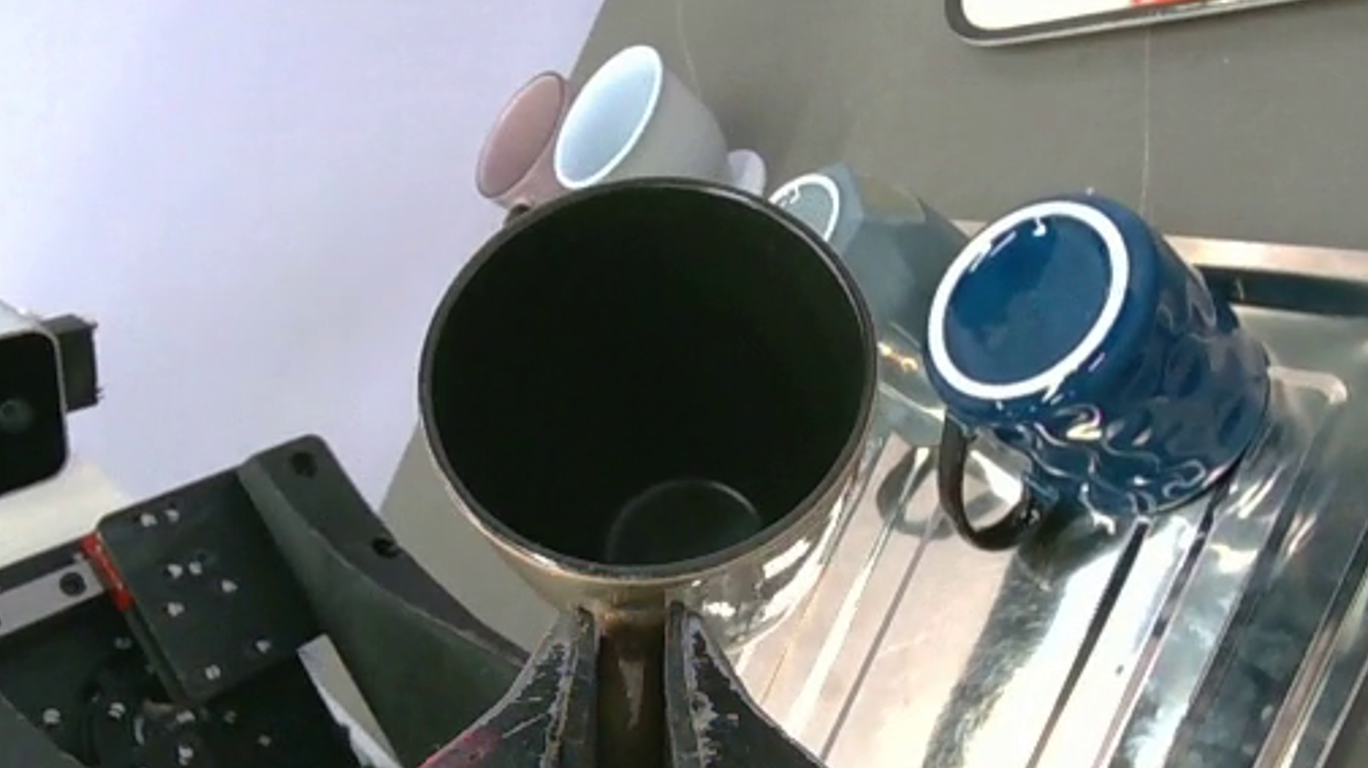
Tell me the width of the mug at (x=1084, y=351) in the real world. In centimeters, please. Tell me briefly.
The real width of the mug at (x=1084, y=351) is roughly 9.9 centimeters.
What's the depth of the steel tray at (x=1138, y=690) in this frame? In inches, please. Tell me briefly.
The z-distance from the camera to the steel tray at (x=1138, y=690) is 14.1 inches.
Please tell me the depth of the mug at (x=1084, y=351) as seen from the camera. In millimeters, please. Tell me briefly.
The range from the camera to the mug at (x=1084, y=351) is 319 millimeters.
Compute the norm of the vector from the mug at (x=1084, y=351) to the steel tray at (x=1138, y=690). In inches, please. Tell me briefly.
The distance separating the mug at (x=1084, y=351) and the steel tray at (x=1138, y=690) is roughly 4.8 inches.
